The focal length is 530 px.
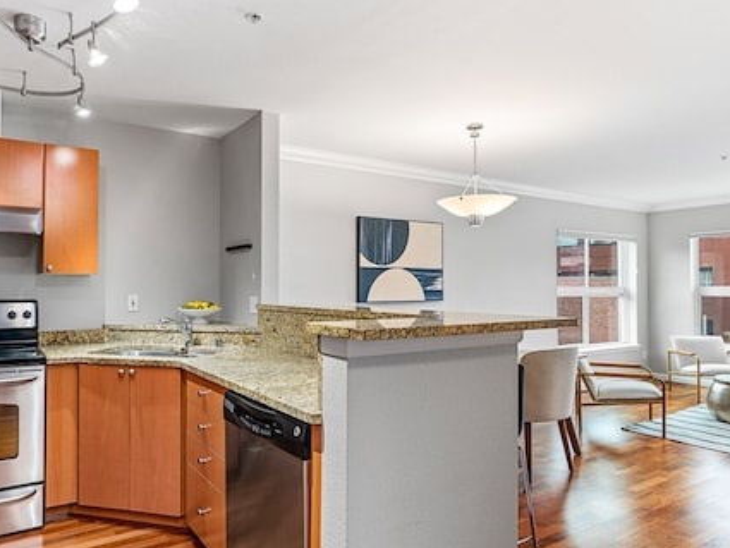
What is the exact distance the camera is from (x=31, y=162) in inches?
115

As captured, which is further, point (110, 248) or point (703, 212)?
point (703, 212)

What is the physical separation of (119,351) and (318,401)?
1910 millimetres

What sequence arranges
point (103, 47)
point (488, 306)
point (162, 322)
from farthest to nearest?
point (488, 306) → point (162, 322) → point (103, 47)

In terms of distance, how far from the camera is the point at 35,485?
252cm

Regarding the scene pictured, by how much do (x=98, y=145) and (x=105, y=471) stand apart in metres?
2.10

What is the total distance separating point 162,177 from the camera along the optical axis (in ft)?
12.2

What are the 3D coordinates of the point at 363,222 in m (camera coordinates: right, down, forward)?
(-0.03, -0.46, 4.95)

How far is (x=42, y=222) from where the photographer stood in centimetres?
295

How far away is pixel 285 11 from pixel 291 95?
980 millimetres

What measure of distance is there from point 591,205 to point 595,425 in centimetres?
312

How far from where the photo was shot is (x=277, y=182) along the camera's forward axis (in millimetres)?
3544

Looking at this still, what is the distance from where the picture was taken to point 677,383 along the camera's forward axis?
23.3ft

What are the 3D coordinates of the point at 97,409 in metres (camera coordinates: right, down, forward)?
(-1.41, 0.71, 2.65)

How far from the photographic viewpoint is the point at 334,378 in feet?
4.92

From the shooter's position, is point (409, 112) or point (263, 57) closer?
point (263, 57)

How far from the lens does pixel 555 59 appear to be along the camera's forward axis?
113 inches

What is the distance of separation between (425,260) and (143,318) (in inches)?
111

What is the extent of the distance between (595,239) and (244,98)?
5355 mm

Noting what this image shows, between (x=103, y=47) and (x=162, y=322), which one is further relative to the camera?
(x=162, y=322)

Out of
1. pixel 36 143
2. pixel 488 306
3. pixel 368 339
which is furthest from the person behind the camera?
pixel 488 306

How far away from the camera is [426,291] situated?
5371 millimetres

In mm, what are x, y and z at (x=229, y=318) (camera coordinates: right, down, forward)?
(-969, 320, 3709)
